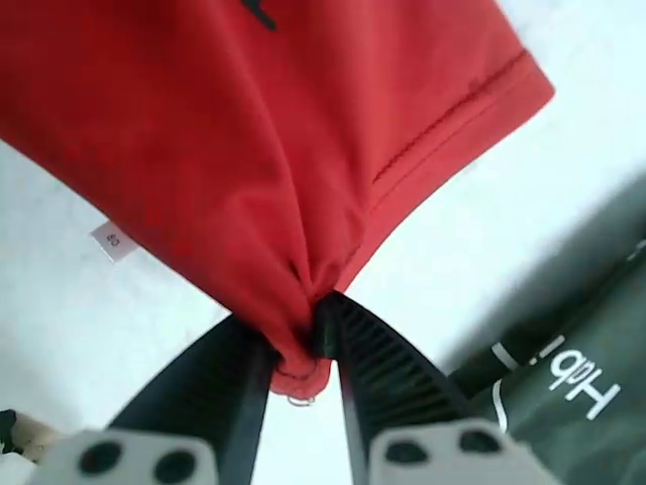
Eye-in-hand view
Q: Is pixel (x=469, y=307) nearer the camera than pixel (x=143, y=186), or is it the reverse?
A: pixel (x=143, y=186)
Q: What's the depth to pixel (x=452, y=112) (centimeters)? Just the number.
A: 16
Q: Which has the lower depth value, pixel (x=125, y=56) or pixel (x=49, y=193)?
A: pixel (x=125, y=56)
Q: In this picture, how far from the camera is pixel (x=195, y=222) (centimeters)? Just the number.
A: 15
